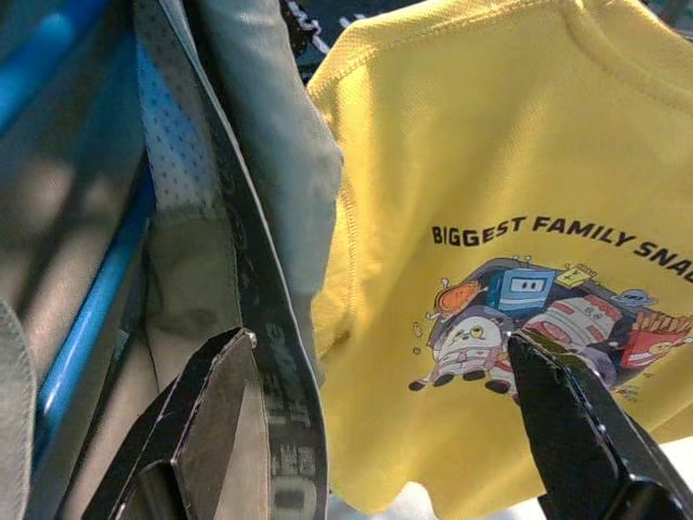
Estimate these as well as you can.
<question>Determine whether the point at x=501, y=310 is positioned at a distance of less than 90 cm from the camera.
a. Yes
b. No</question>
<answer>a. Yes</answer>
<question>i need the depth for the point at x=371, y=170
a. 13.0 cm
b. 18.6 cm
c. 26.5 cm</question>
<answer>c. 26.5 cm</answer>
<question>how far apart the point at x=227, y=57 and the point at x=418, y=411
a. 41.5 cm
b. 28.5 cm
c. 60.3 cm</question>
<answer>a. 41.5 cm</answer>
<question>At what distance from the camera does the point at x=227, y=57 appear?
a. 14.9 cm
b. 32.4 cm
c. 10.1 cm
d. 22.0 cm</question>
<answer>c. 10.1 cm</answer>
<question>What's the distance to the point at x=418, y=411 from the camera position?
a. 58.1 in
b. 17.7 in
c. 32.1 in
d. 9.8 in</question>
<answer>b. 17.7 in</answer>
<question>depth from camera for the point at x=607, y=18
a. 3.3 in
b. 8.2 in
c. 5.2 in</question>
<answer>b. 8.2 in</answer>
